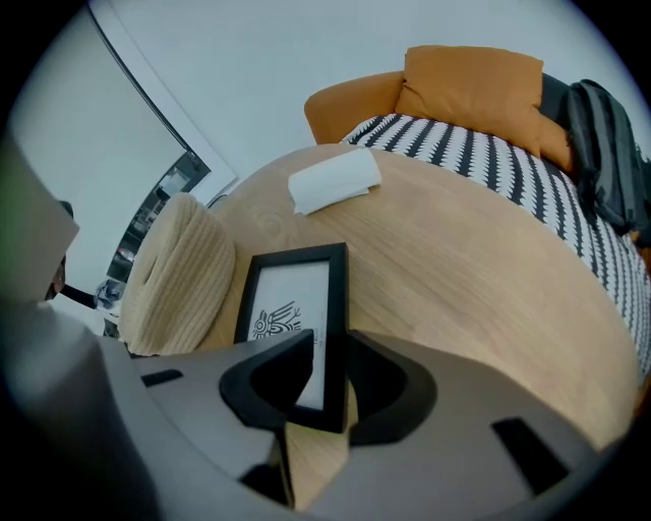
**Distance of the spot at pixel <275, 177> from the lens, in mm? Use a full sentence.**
Measured from the camera, the spot at pixel <275, 177> is 283 mm away.

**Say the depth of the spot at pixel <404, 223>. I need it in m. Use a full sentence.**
From the viewpoint of this photo, the spot at pixel <404, 223> is 0.145 m away.

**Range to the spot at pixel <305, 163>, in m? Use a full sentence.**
Measured from the camera, the spot at pixel <305, 163> is 0.267 m away.

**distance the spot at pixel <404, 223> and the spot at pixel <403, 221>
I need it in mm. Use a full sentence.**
The straight-line distance between the spot at pixel <404, 223> and the spot at pixel <403, 221> is 3 mm.

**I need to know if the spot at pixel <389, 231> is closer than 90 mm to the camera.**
no

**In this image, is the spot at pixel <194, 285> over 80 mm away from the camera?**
yes

